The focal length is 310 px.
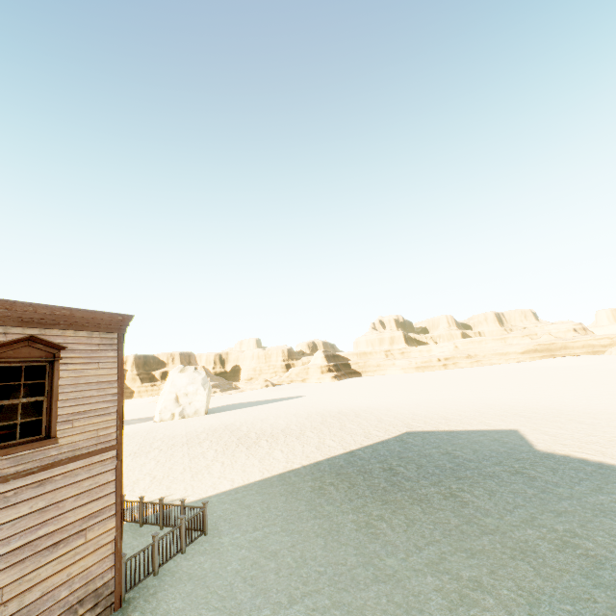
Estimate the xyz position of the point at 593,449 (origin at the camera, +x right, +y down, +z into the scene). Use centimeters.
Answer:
(1343, 668, 1449)

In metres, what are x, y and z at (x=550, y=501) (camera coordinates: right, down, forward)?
(8.02, 6.42, 10.20)

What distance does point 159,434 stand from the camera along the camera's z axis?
101ft

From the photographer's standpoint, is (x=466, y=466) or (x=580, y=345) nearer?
(x=466, y=466)

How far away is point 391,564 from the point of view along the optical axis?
26.0 feet

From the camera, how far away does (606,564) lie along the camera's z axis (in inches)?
282

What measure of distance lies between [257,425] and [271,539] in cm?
2108

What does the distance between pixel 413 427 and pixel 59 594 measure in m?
20.9

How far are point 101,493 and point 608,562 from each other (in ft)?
39.7

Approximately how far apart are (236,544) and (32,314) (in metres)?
8.64

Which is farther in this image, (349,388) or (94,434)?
(349,388)

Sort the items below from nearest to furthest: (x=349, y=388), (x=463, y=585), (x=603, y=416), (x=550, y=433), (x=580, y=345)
(x=463, y=585) < (x=550, y=433) < (x=603, y=416) < (x=349, y=388) < (x=580, y=345)

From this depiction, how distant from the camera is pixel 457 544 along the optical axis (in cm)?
847

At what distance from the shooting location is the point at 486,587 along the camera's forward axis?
6.83 metres

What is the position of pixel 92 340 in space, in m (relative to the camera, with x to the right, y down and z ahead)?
(-5.45, 0.82, 7.80)

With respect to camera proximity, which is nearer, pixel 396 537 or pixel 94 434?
pixel 94 434

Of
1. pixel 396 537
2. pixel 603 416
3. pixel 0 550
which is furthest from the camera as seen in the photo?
pixel 603 416

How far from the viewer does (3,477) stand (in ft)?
19.2

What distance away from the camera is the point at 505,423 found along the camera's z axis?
21.2 m

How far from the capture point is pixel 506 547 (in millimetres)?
8133

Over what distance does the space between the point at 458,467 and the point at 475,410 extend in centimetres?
1475

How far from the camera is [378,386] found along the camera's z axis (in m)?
59.2

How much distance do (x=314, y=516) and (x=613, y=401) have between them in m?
27.6
